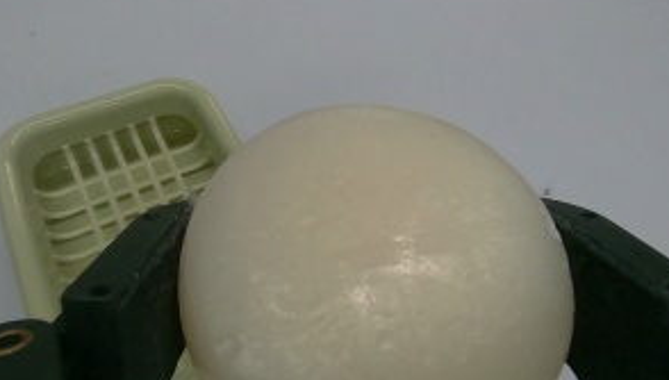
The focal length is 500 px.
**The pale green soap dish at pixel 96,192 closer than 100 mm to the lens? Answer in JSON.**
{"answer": false}

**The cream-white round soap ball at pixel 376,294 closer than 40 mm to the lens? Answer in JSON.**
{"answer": false}

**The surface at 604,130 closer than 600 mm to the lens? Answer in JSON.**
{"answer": true}

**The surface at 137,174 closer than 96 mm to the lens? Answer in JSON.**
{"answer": false}

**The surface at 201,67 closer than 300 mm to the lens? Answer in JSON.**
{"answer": true}

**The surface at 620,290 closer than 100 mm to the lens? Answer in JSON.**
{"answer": true}

